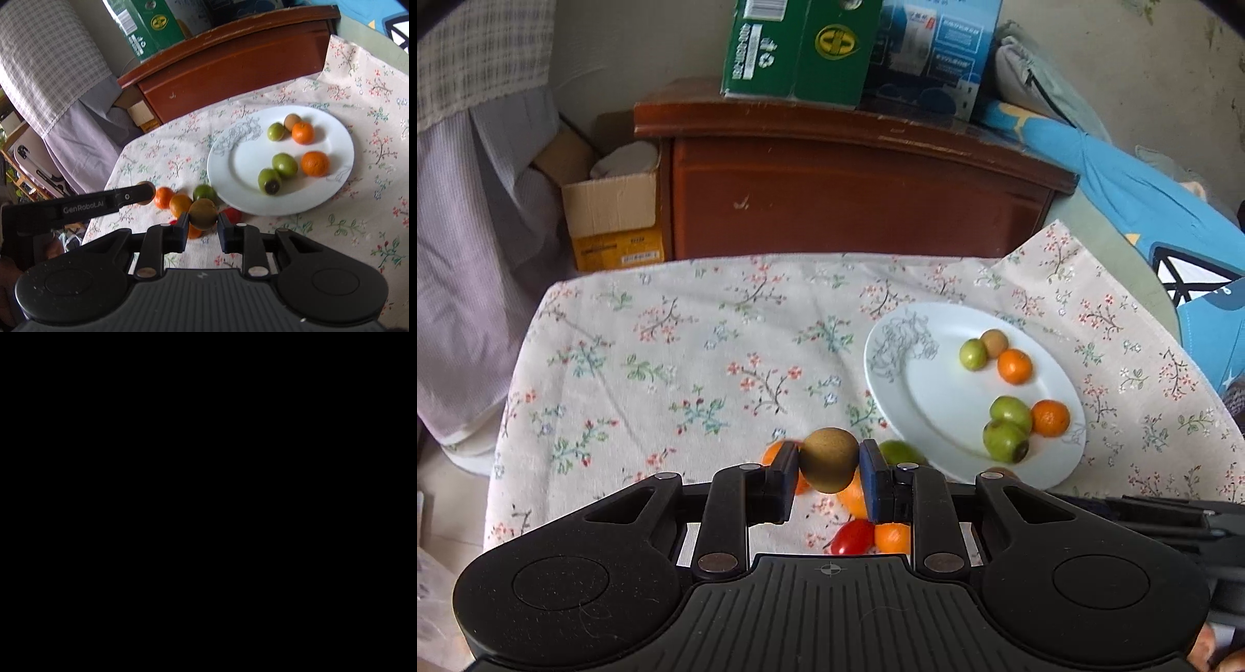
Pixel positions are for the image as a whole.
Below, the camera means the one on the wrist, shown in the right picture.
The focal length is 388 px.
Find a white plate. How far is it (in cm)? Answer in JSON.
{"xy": [915, 382], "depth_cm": 29.9}
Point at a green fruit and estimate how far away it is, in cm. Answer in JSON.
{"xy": [898, 452], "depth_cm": 22.7}
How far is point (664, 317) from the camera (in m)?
0.309
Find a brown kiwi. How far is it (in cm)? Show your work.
Pixel: (828, 461)
Opposite edges: (828, 427), (828, 494)
Size in the image = 494 − 427 = 67 px
Actual size ≈ 2.7 cm
Distance = focal length × actual size / size in the image = 388 × 2.7 / 67 = 15.6 cm
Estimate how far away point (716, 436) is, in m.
0.240
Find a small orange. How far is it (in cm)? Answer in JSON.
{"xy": [891, 537], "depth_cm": 18.9}
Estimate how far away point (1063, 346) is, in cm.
38.0
